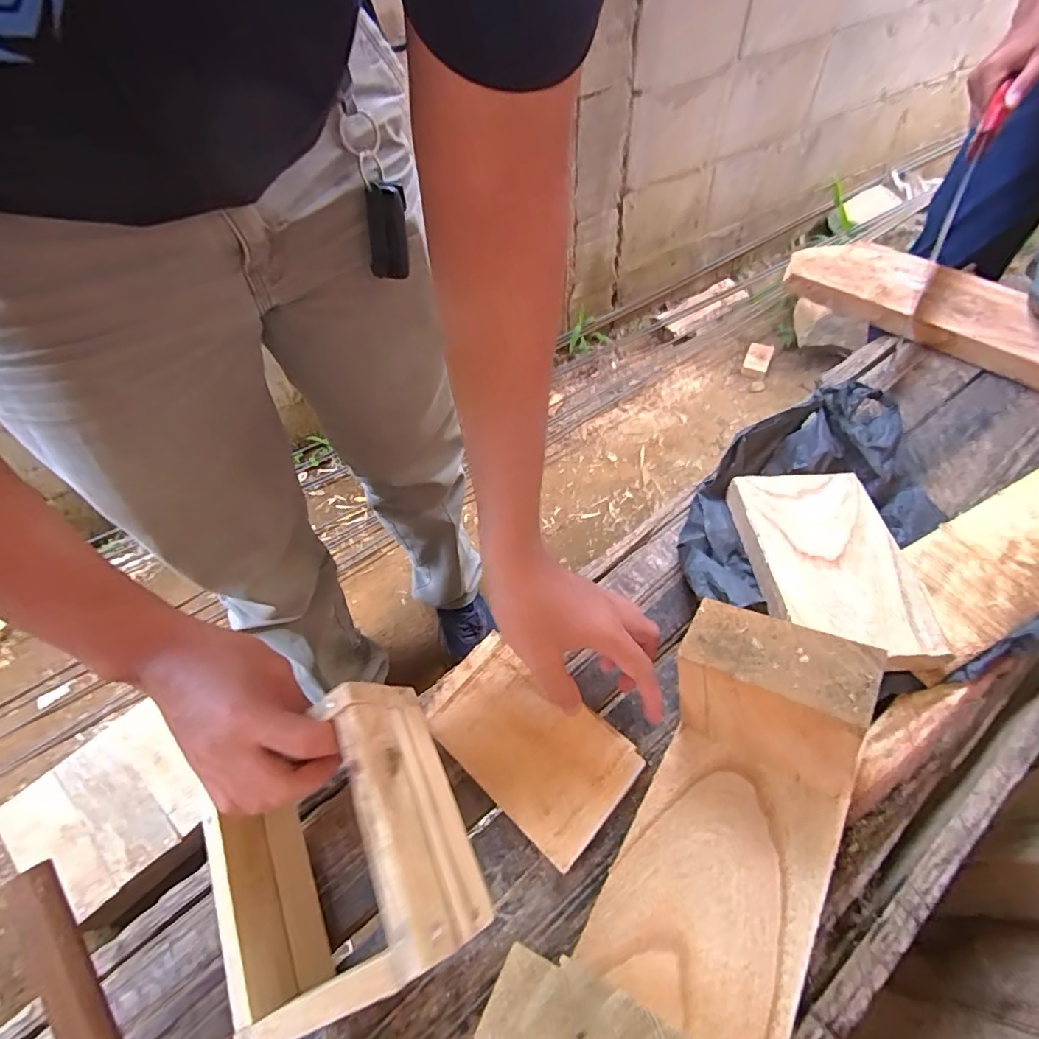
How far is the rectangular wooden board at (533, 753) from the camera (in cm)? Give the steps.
Opposite edges: (455, 666), (607, 819)
True span ≈ 17.3 cm
Span in pixels = √((607 − 455)² + (819 − 666)²) = 216 px
Focal length ≈ 540 px
Distance = focal length × true span / span in pixels = 540 × 17.3 / 216 = 43.2 cm
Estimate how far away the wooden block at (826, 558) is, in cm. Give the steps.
Opposite edges: (731, 482), (950, 658)
True span ≈ 24.0 cm
Span in pixels = √((950 − 731)² + (658 − 482)²) = 281 px
Distance = focal length × true span / span in pixels = 540 × 24.0 / 281 = 46.1 cm
